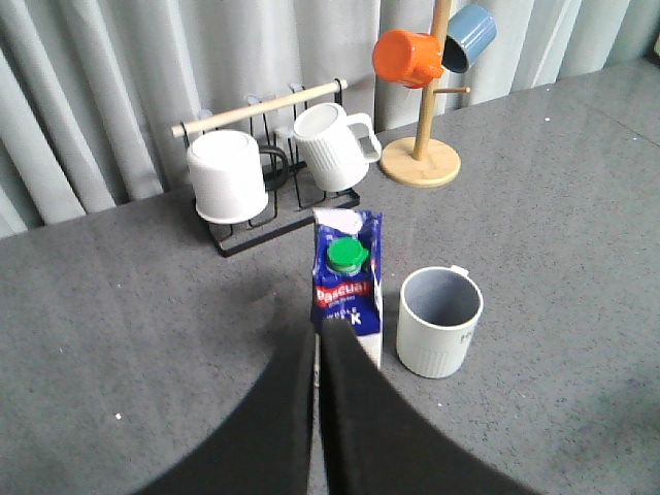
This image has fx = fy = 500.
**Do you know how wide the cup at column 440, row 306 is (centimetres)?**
Maybe 7.8 cm.

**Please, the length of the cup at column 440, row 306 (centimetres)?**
close to 12.0 cm

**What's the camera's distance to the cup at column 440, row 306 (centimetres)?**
Maybe 57.5 cm.

